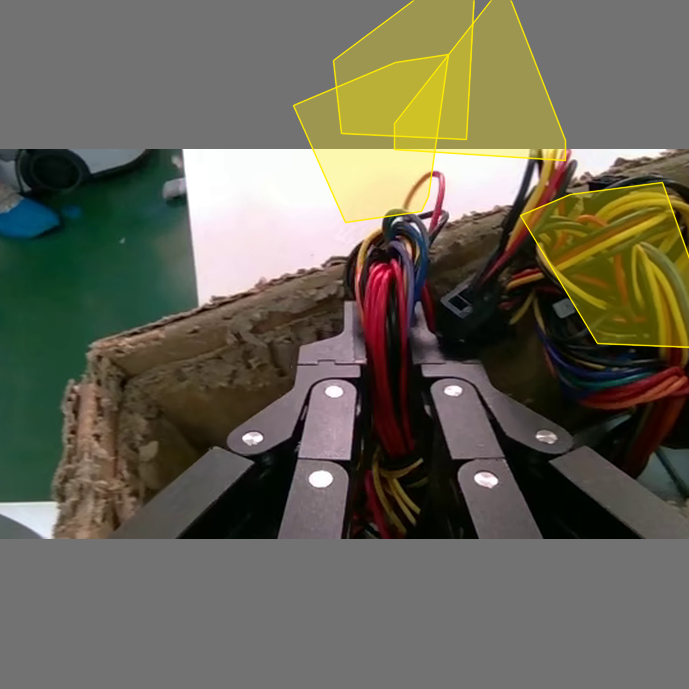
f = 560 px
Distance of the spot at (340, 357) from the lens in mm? 130 millimeters.
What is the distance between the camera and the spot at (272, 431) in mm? 104 millimeters.
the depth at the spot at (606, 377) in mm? 162 millimeters.
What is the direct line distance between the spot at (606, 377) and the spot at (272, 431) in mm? 107 millimeters.
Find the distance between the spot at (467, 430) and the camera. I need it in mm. 103 millimeters.
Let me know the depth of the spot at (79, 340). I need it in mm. 1339 millimeters.
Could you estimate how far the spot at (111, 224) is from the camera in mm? 1570 millimeters.
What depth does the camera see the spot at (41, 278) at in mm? 1502 millimeters.
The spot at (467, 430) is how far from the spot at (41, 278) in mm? 1646 millimeters.
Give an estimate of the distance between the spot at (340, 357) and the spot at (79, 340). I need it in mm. 1366 millimeters.
